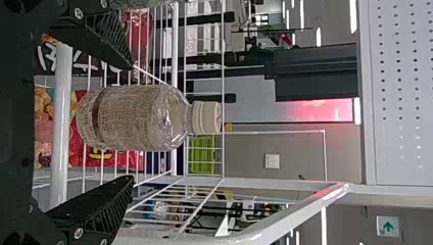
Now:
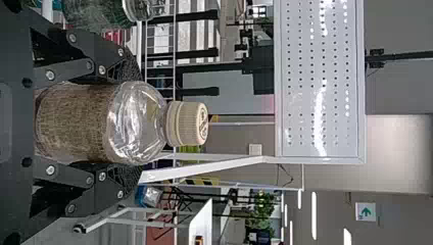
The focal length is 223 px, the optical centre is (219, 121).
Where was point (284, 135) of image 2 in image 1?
[378, 155]
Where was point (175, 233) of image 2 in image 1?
out of view
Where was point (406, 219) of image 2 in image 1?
out of view
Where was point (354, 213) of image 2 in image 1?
[375, 228]
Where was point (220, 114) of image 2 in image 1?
[234, 123]
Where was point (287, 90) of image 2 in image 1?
[380, 94]
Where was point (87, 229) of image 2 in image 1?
out of view
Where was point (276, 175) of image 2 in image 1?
hidden
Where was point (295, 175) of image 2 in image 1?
hidden
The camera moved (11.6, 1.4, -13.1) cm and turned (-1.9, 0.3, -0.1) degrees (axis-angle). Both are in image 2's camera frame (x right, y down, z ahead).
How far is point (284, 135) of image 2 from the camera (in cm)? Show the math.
In image 1: (378, 155)
Lens distortion: small
Without the rotation = (378, 155) rotated by (1.9, -0.3, 0.1) degrees = (375, 148)
Shift in x = 375 - 284 = 91 px
Pixels from centre = 375 - 219 = 156 px
Depth = (focal length * move right - pixels from centre * move ahead) / shift = (223 * 11.6 - 156 * (-13.1)) / 91 = (2586.8 - (-2043.6)) / 91 = 4630.4 / 91 = 50.9 cm
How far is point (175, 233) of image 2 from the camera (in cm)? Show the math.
In image 1: out of view, so can't triangulate
Depth by eye: about 236.4 cm
